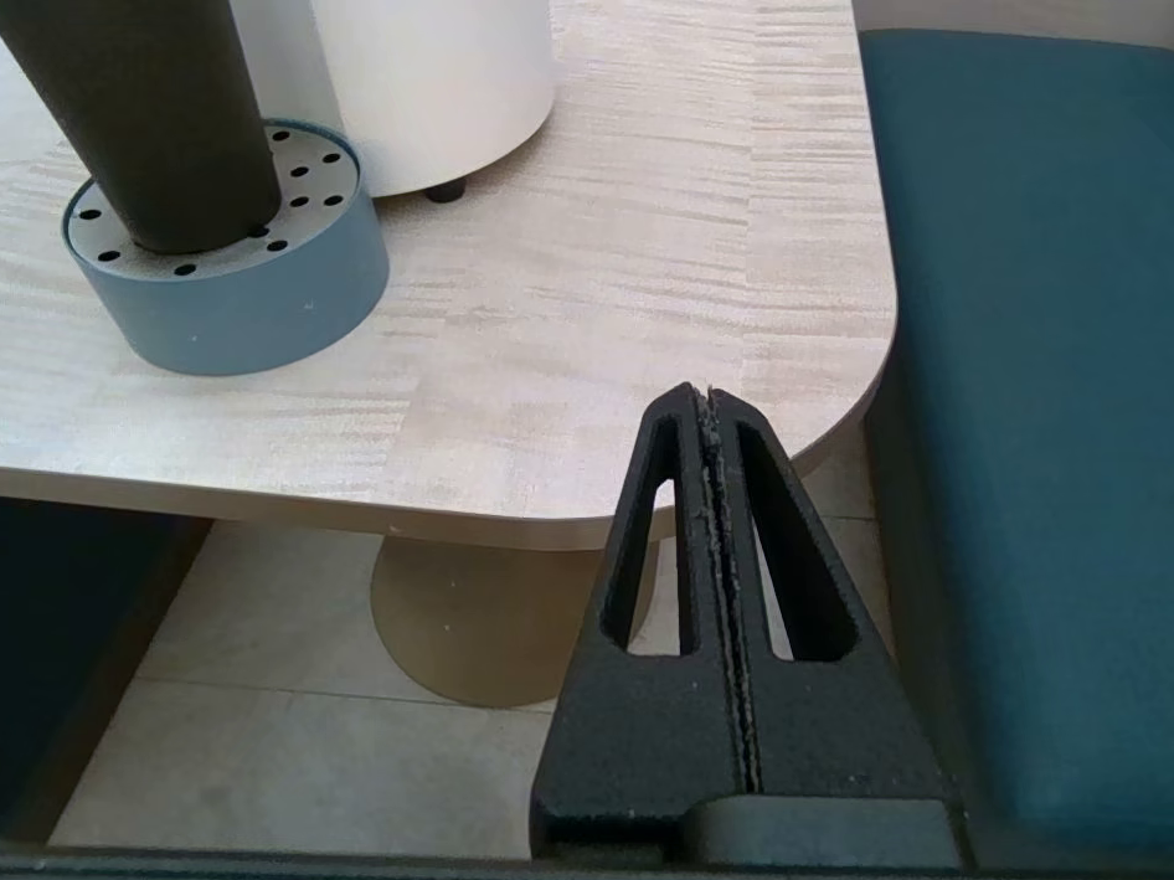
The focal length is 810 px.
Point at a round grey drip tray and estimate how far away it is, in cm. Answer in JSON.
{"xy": [224, 312], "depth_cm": 31.2}
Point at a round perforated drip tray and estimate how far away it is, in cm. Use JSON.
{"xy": [318, 171], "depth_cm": 34.8}
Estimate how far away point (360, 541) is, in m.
1.23
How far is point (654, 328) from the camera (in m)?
0.35
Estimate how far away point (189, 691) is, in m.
1.08
